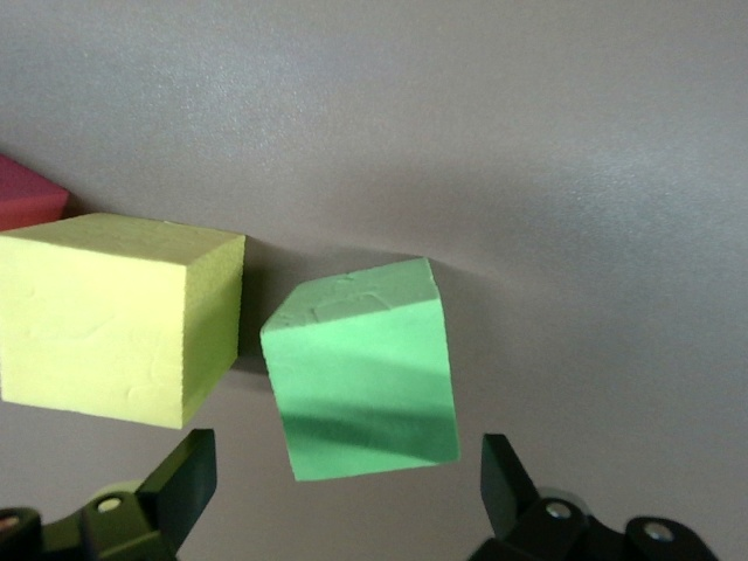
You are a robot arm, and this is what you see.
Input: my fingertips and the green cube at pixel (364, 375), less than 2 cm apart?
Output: No.
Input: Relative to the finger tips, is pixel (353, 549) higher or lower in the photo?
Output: Lower.
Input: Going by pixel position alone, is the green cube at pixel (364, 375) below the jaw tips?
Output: No.
